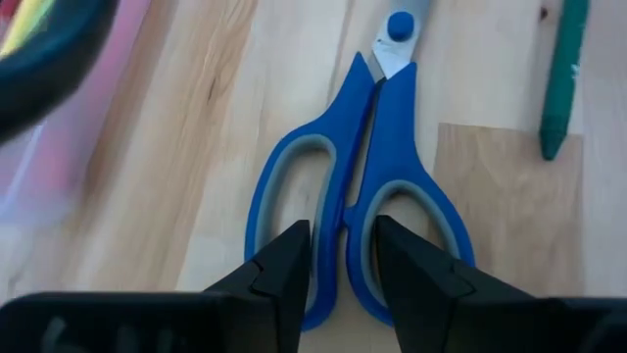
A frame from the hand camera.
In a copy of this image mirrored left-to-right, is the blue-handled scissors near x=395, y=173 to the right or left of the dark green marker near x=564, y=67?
right
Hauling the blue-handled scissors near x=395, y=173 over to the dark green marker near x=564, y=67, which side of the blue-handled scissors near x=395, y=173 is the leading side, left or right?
right
